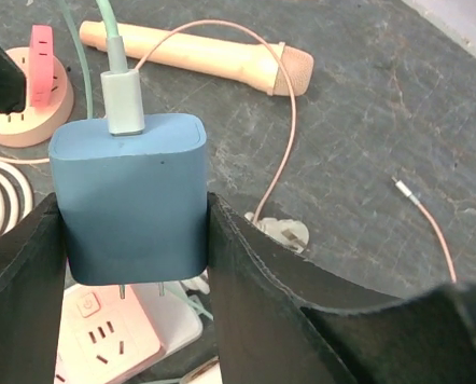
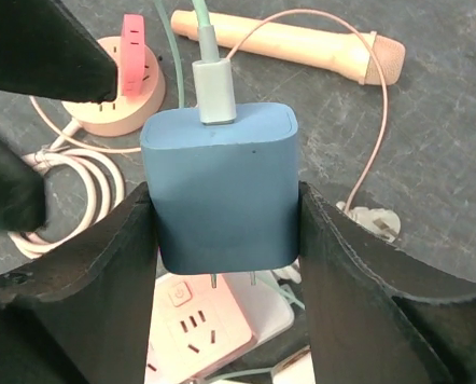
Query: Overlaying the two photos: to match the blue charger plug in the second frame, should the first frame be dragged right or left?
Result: Right.
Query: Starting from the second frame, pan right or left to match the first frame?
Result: Right.
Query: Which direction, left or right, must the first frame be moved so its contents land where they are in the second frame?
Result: Right.
